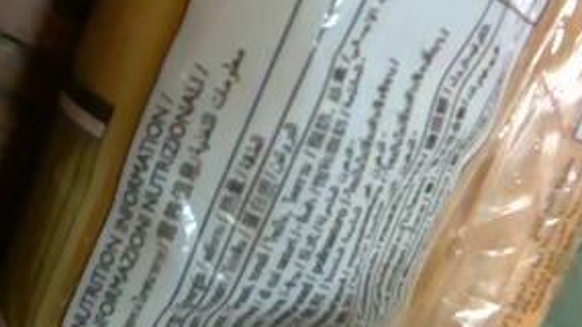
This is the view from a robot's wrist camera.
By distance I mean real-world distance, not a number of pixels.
Question: Can you measure the point at (470, 52) to the point at (160, 103)?
Answer: 0.038 m

Question: How much distance separates the camera from the point at (82, 313)?
Answer: 0.071 m

Question: how far between the point at (82, 313) and the point at (192, 297)
Answer: 0.012 m

Question: So how far away from us is the point at (470, 52) in this picture?
Answer: 0.084 m

Question: What is the distance between the camera and the point at (160, 103)?
Answer: 0.068 m

Question: If I'm looking through this camera, how far away is the point at (403, 48)?
Answer: 0.078 m

Question: How much distance separates the camera from the point at (129, 109)?
Answer: 0.068 m

